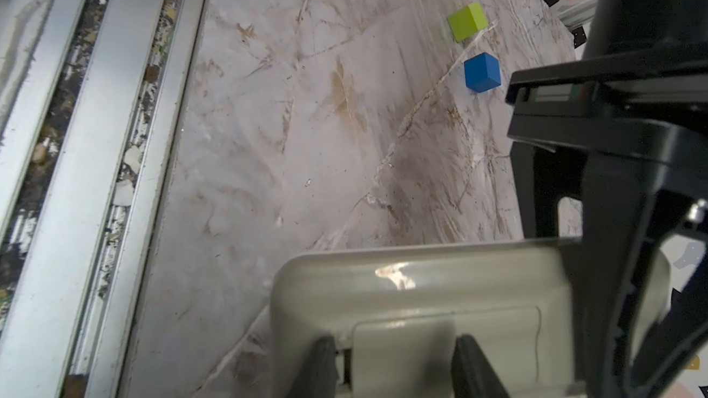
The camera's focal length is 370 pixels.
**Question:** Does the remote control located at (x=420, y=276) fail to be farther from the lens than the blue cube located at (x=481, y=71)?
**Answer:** Yes.

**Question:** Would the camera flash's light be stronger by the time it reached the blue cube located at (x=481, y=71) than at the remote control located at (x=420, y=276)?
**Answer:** No.

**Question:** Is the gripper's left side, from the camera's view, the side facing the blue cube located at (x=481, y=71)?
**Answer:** No.

